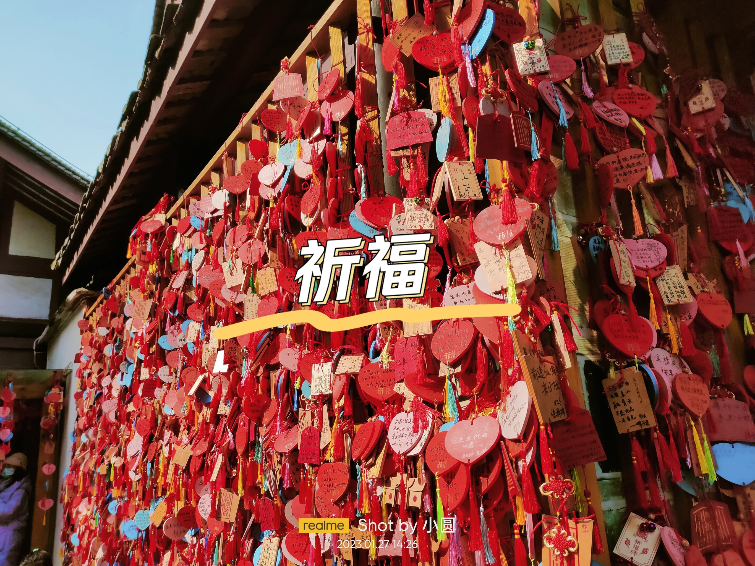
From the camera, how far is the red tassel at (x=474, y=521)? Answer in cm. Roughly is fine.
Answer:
roughly 101 centimetres
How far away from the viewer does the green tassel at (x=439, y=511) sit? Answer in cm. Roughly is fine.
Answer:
roughly 108 centimetres
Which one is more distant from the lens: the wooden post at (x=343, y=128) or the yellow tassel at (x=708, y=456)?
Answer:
the wooden post
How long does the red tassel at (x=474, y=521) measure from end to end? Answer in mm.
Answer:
roughly 116 millimetres
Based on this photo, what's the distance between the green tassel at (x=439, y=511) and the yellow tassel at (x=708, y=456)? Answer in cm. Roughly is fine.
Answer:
roughly 40 centimetres
